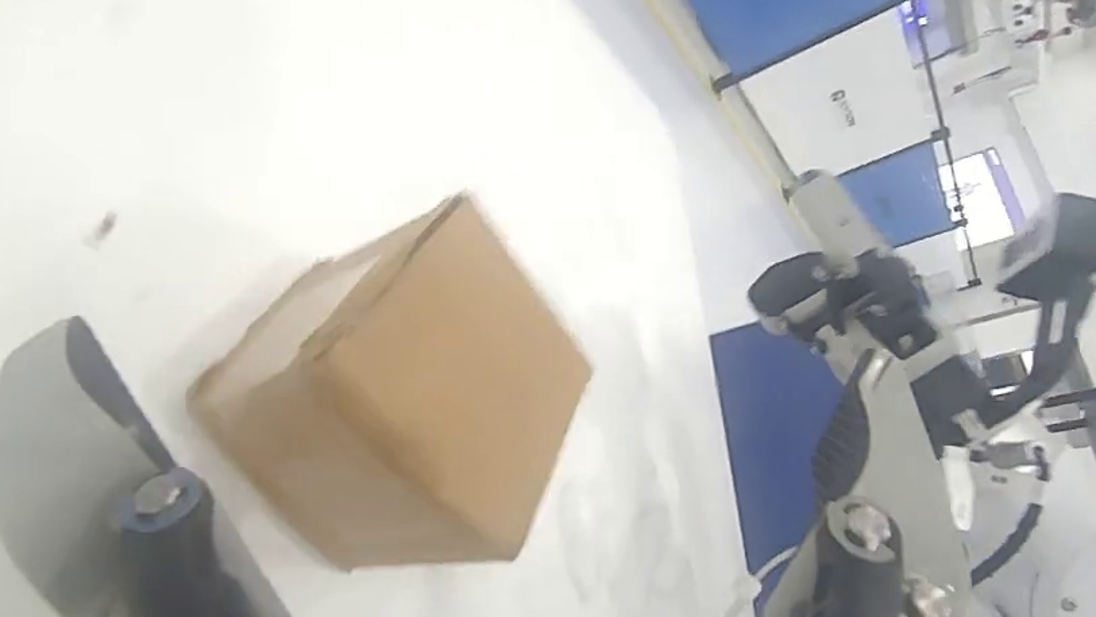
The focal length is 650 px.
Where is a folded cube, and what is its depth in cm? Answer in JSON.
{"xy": [404, 394], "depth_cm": 16.0}
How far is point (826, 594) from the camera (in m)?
0.076
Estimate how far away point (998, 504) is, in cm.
28.4
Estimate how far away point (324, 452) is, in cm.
16.4
